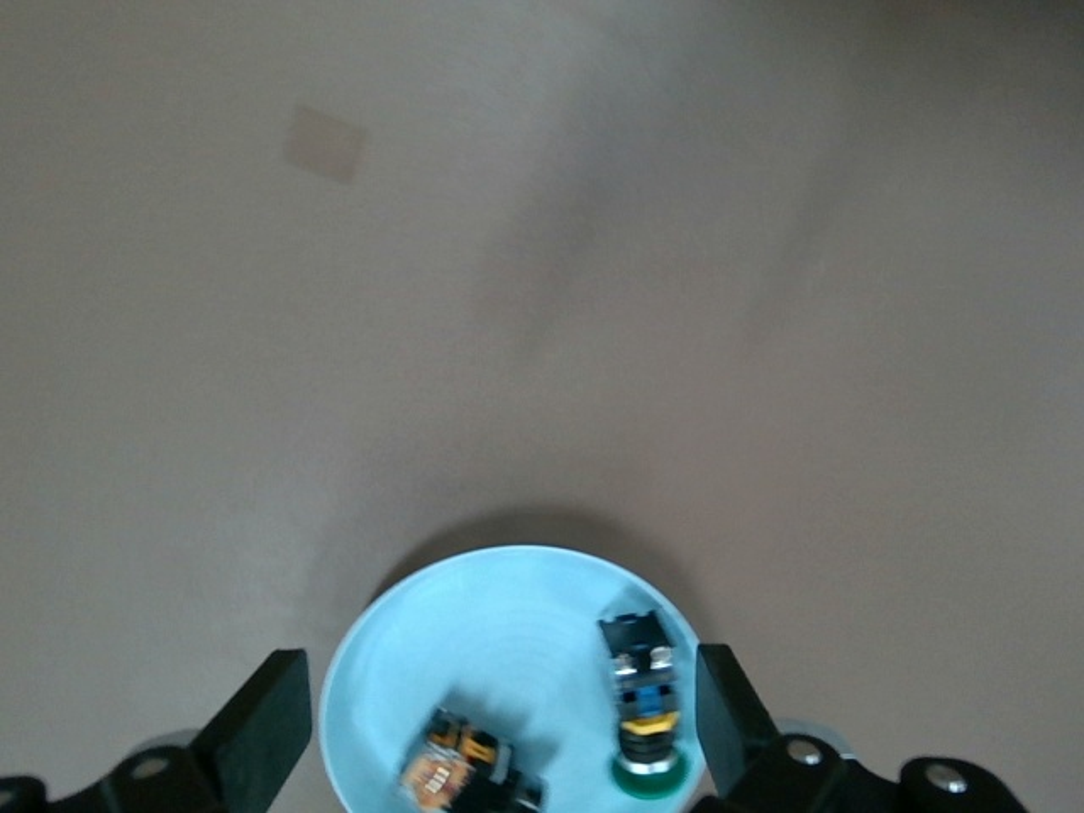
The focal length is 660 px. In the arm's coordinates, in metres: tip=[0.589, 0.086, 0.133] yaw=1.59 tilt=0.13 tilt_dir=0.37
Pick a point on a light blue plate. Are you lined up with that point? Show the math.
Light blue plate: pixel (492, 636)
Going straight down, the gripper lands at: (510, 483)
Offset right in the image ≈ -0.011 m
Offset up in the image ≈ -0.076 m
Image right, in the arm's axes = (cos(yaw), sin(yaw)) = (cos(1.59), sin(1.59)) = (-0.019, 1.000)
Image up, in the arm's axes = (-sin(yaw), cos(yaw)) = (-1.000, -0.019)
Move = offset right × image right + offset up × image up = -0.011 × (-0.019, 1.000) + (-0.076) × (-1.000, -0.019) = (0.076, -0.010) m
Target = tip + move = (0.589, 0.086) + (0.076, -0.010) = (0.665, 0.076) m
Distance to move = √(0.076² + (-0.010)²) = 0.077 m
Lined up (within 0.02 m)? 0.077 ≥ 0.02, so no
